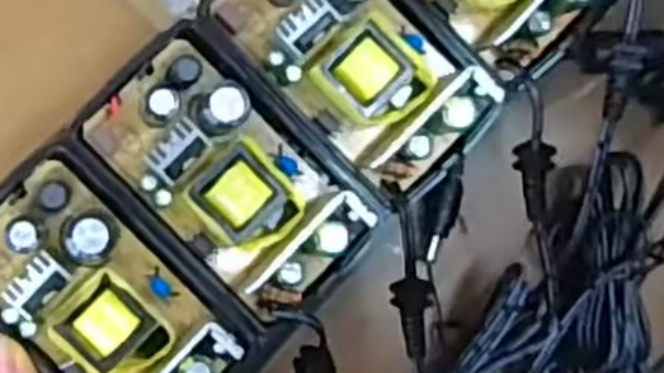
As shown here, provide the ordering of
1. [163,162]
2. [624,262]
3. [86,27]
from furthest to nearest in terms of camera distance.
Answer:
[624,262], [86,27], [163,162]

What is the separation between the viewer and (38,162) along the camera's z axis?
0.866 ft

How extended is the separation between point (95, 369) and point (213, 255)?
0.044 m

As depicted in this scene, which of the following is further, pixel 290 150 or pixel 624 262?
pixel 624 262

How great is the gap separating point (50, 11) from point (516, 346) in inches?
6.99

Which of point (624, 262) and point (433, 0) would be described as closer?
point (433, 0)

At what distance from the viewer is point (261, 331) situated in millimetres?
274

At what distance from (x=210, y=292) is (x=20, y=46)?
3.48 inches

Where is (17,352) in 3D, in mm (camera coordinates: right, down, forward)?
(-84, 44, 256)

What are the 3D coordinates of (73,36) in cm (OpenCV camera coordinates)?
(-7.4, -4.3, 27.5)

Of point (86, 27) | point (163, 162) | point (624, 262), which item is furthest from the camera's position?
point (624, 262)

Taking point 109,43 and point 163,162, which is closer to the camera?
point 163,162

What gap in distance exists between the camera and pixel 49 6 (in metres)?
0.272

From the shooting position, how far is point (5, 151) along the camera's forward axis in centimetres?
27.4

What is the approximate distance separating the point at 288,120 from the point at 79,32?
6.5 centimetres

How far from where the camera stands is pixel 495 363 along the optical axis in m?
0.320

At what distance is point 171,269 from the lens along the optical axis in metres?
0.271

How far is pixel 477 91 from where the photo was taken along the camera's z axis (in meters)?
0.266

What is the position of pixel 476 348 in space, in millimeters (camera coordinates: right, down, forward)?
(46, 52, 319)

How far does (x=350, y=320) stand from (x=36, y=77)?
0.448 ft

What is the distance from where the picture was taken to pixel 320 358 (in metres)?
0.277

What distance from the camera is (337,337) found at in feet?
1.117

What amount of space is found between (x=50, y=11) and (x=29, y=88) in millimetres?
23
